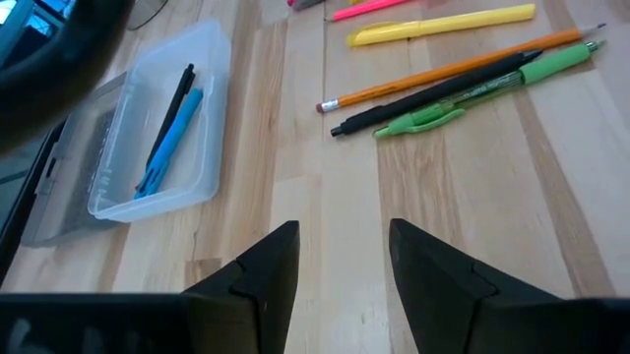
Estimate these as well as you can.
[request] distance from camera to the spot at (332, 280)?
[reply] Its depth is about 21 centimetres.
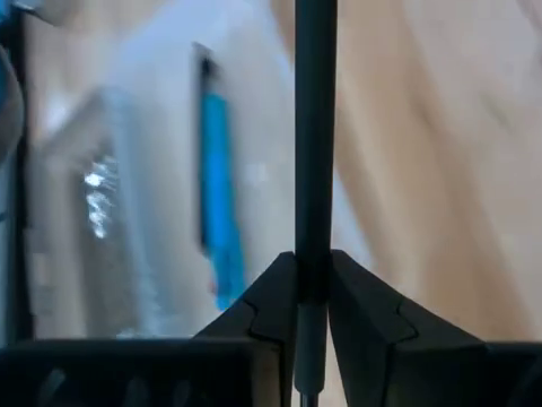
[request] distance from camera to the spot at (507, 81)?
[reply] Its depth is about 15 centimetres.
